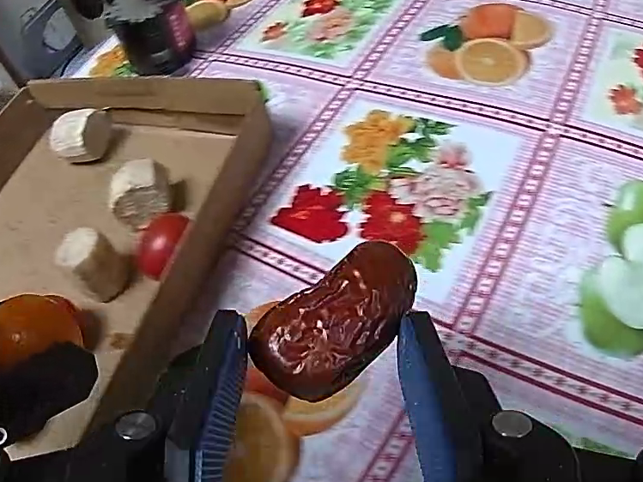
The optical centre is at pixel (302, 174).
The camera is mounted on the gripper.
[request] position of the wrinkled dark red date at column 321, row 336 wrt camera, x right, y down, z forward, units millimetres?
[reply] (1, 32, 114)
